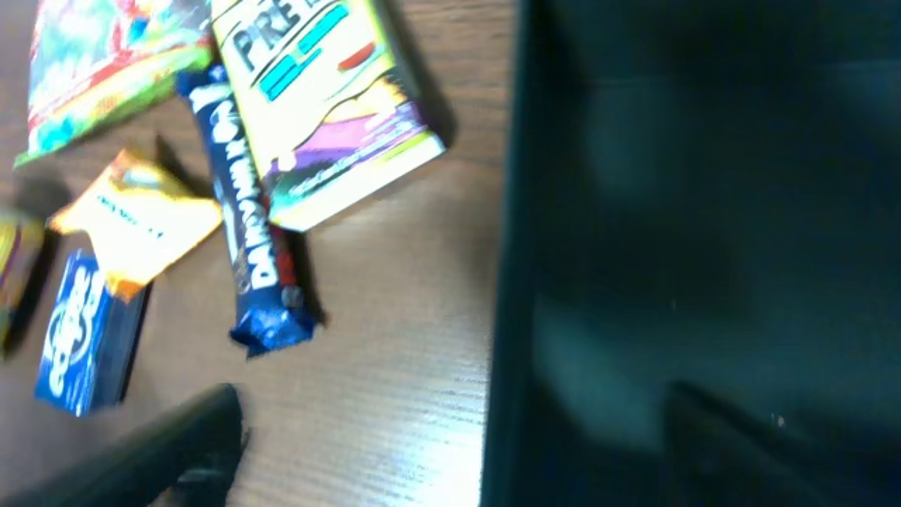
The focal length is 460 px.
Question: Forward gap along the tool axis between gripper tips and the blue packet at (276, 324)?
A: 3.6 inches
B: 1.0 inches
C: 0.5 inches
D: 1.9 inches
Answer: A

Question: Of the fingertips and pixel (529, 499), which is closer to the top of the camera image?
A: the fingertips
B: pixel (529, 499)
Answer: A

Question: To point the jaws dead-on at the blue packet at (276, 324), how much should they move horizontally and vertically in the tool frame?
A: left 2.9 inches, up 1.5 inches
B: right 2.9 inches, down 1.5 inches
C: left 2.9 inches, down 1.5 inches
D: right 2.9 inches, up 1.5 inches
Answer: C

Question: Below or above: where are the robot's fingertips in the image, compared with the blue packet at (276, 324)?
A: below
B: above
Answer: A

